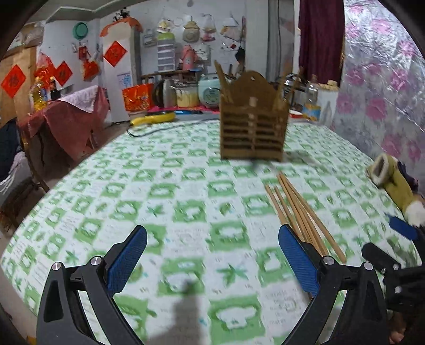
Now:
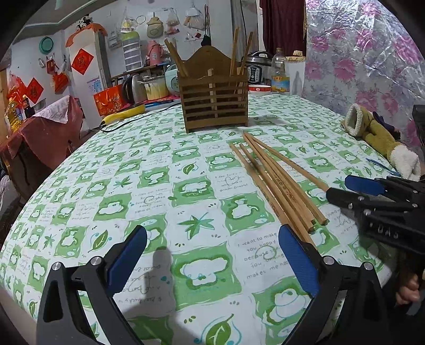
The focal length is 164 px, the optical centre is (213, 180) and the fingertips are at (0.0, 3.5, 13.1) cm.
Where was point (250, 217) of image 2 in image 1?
[279, 271]
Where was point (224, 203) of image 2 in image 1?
[258, 254]
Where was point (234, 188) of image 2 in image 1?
[268, 239]
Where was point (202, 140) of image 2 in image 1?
[237, 174]
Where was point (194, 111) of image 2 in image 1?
[232, 139]
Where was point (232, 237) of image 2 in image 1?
[262, 289]
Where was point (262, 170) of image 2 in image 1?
[293, 220]
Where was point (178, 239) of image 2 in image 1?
[215, 286]
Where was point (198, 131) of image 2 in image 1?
[232, 160]
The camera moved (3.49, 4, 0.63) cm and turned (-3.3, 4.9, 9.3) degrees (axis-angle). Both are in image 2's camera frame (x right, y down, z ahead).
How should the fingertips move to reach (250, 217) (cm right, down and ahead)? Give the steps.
Same point in image 1: (279, 271)
Lens distortion: too large to triangulate
Estimated depth ≈ 14.3 cm
Right of the camera = (x - centre x) × depth / focal length = (250 - 213) × 14.3 / 164 = 3.2 cm
Down from the camera = (y - centre y) × depth / focal length = (217 - 180) × 14.3 / 164 = 3.2 cm
From the fingertips = (right, down, depth) - fingertips = (3.2, 3.2, 14.3) - (0.0, 3.5, 13.1) = (3.2, -0.3, 1.2) cm
Between the fingers? maybe
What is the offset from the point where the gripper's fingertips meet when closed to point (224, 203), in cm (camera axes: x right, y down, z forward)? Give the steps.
Same point in image 1: (258, 254)
Lens distortion: too large to triangulate
Estimated depth ≈ 16.0 cm
Right of the camera = (x - centre x) × depth / focal length = (224 - 213) × 16.0 / 164 = 1.1 cm
Down from the camera = (y - centre y) × depth / focal length = (203 - 180) × 16.0 / 164 = 2.2 cm
From the fingertips = (right, down, depth) - fingertips = (1.1, 2.2, 16.0) - (0.0, 3.5, 13.1) = (1.1, -1.3, 2.9) cm
Between the fingers? no
